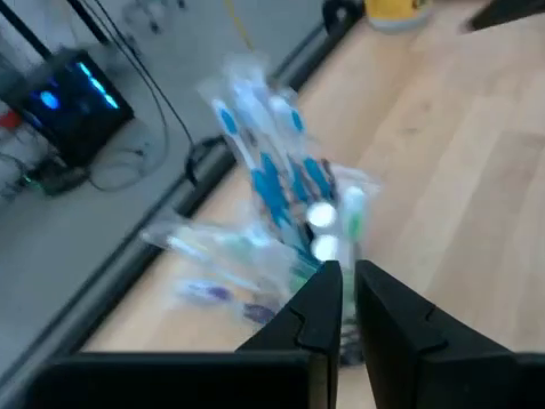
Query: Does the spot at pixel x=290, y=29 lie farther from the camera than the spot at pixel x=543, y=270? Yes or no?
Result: yes
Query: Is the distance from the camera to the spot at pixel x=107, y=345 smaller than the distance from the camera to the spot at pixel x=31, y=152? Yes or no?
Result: yes
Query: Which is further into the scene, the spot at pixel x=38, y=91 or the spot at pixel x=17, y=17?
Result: spot at pixel x=17, y=17
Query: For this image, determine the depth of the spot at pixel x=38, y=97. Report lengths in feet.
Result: 6.9
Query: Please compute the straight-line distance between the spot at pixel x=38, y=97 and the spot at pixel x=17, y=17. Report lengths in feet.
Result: 2.7
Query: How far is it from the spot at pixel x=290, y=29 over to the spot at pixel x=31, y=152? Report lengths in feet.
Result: 6.0
